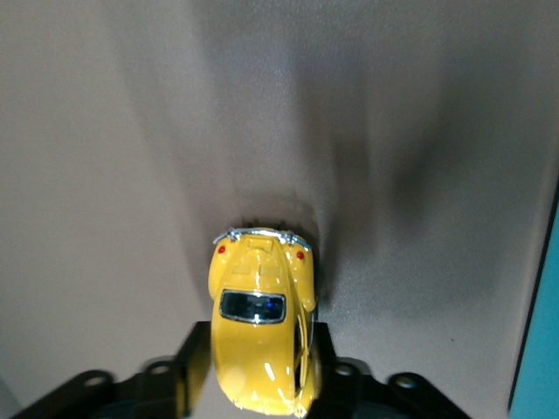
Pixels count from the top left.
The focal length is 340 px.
range the yellow beetle car at (260, 327) to the spot at pixel (360, 197): 0.064 m
Euclidean the spot at pixel (500, 164)–the spot at pixel (44, 225): 0.210 m
the yellow beetle car at (260, 327) distance to camera: 0.130 m
point-to-point distance the spot at pixel (42, 310)–the spot at pixel (263, 242): 0.164 m
the spot at pixel (42, 310) vs the spot at pixel (44, 225) farther: The spot at pixel (42, 310)
the spot at pixel (360, 197) camera range: 0.135 m
the spot at pixel (263, 242) depth (from camera): 0.139 m
the spot at pixel (500, 164) camera depth: 0.119 m
